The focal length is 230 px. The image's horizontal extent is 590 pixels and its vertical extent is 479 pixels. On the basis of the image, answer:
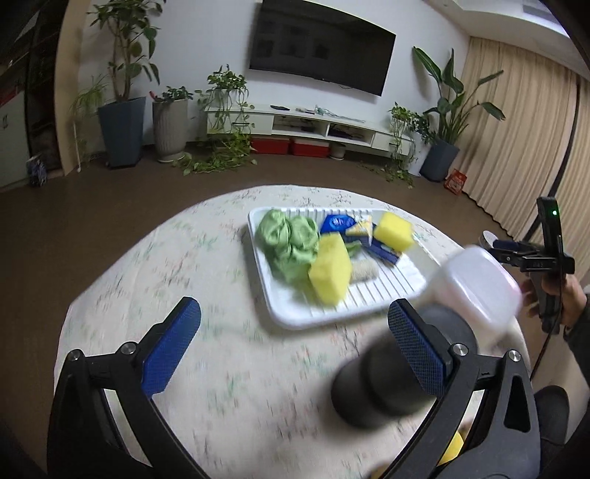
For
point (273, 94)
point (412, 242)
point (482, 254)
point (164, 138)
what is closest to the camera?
point (482, 254)

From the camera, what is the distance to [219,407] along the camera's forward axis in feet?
0.473

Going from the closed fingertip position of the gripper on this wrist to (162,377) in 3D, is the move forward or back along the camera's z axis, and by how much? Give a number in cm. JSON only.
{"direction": "back", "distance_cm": 6.6}

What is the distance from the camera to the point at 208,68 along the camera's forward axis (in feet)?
4.496

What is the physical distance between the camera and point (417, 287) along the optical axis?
299mm

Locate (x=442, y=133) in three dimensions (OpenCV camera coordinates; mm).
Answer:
(1744, -1186, 2046)

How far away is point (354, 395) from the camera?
0.459ft

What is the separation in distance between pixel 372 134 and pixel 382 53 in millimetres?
897

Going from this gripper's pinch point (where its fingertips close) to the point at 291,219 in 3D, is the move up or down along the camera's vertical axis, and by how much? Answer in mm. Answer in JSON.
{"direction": "up", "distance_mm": 54}

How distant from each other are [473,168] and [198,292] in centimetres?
317.7

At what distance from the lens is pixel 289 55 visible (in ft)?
4.817

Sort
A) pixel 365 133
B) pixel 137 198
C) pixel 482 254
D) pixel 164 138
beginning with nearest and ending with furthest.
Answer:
1. pixel 482 254
2. pixel 137 198
3. pixel 164 138
4. pixel 365 133

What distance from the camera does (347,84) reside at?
1.748 metres

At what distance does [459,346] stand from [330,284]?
0.564 feet

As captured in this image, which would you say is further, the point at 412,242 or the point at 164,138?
the point at 164,138

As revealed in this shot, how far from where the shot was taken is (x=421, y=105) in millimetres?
2030

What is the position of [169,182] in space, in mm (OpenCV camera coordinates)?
(-801, -342, 1291)

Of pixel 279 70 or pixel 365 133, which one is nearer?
pixel 279 70

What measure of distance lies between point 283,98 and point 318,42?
0.634 m

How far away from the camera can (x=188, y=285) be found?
238 mm

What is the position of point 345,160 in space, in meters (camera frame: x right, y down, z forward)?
(0.517, -0.736, 2.112)

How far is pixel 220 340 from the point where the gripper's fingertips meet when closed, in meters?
0.117

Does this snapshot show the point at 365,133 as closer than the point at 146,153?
No

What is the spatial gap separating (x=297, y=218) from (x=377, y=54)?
2.294 m

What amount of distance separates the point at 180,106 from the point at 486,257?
1.736 m

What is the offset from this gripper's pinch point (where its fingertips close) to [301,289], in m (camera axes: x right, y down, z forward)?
(0.011, 0.029, 0.133)

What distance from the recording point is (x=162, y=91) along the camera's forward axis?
4.281 feet
